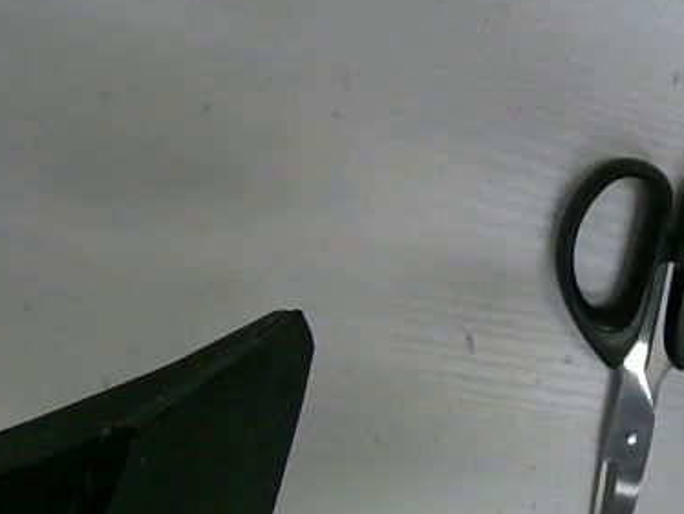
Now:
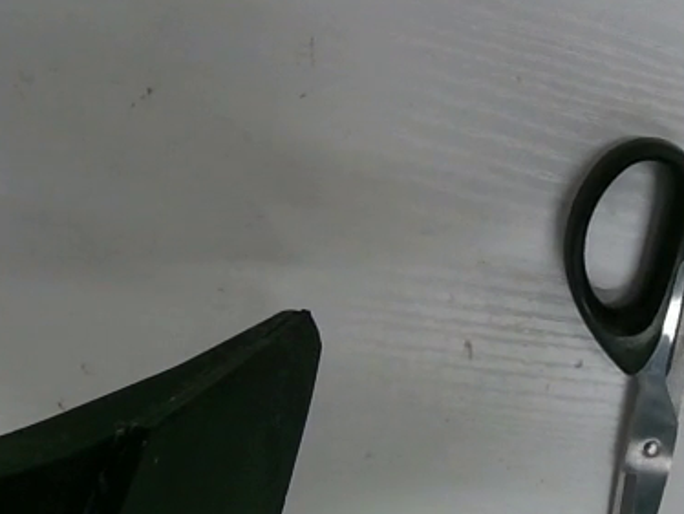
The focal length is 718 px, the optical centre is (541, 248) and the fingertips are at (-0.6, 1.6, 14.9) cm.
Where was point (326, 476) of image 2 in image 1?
[324, 465]
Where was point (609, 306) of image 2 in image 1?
[596, 306]
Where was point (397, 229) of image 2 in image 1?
[410, 233]
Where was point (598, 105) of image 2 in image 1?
[587, 129]
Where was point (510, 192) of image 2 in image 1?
[509, 203]
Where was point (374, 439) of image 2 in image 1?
[378, 426]
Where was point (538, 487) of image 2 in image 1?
[529, 474]
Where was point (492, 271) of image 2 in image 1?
[491, 272]
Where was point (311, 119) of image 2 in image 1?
[328, 140]
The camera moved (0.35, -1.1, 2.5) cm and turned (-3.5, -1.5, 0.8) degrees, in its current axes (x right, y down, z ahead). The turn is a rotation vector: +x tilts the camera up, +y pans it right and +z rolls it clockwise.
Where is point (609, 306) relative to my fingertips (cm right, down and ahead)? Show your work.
Match in image 1: (596, 306)
Lens distortion: small
Without the rotation = (596, 306) rotated by (3.5, 1.5, -0.8) degrees = (615, 261)
Disparity in y = 261 - 306 = -45 px
Pixels from centre = 261 - 248 = 13 px
Depth = (focal length * move down - pixels from centre * move ahead) / disparity = (718 * (-1.1) - 13 * 2.5) / (-45) = (-789.8 - 32.5) / (-45) = -822.3 / (-45) = 18.3 cm
Right of the camera = (x - centre x) * depth / focal length = (609 - 541) * 18.3 / 718 = 1.7 cm
Down from the camera = (y - centre y) * depth / focal length = (306 - 248) * 18.3 / 718 = 1.5 cm
Offset = (right, down, depth) - fingertips = (1.7, 1.5, 18.3) - (-0.6, 1.6, 14.9) = (2.3, -0.1, 3.4) cm
Between the fingers? no
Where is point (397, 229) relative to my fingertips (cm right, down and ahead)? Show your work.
Match in image 1: (410, 233)
Lens distortion: small
Without the rotation = (410, 233) rotated by (3.5, 1.5, -0.8) degrees = (428, 191)
Disparity in y = 191 - 229 = -38 px
Pixels from centre = 191 - 248 = -57 px
Depth = (focal length * move down - pixels from centre * move ahead) / disparity = (718 * (-1.1) - (-57) * 2.5) / (-38) = (-789.8 - (-142.5)) / (-38) = -647.3 / (-38) = 17.0 cm
Right of the camera = (x - centre x) * depth / focal length = (397 - 541) * 17.0 / 718 = -3.4 cm
Down from the camera = (y - centre y) * depth / focal length = (229 - 248) * 17.0 / 718 = -0.4 cm
Offset = (right, down, depth) - fingertips = (-3.4, -0.4, 17.0) - (-0.6, 1.6, 14.9) = (-2.8, -2.0, 2.1) cm
Between the fingers? no
